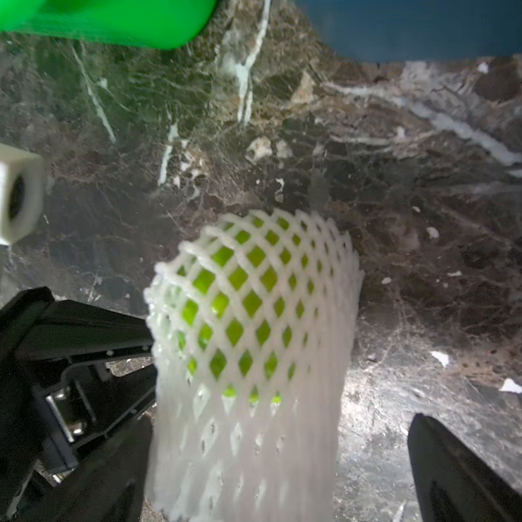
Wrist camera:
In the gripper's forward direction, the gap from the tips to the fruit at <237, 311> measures 0.6 inches.
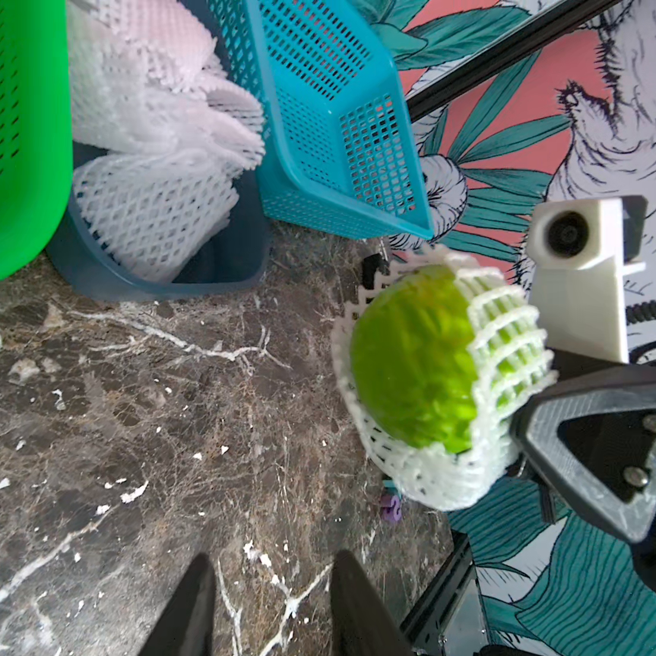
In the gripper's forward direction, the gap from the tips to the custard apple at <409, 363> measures 2.6 inches.
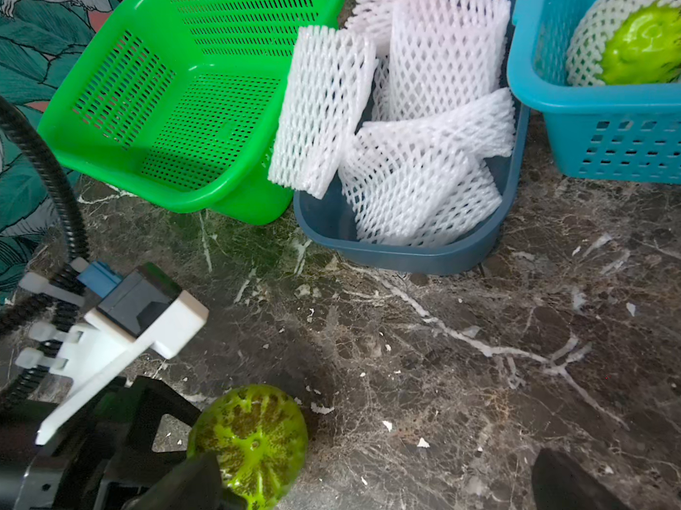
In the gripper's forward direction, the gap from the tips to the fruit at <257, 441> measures 3.2 inches.
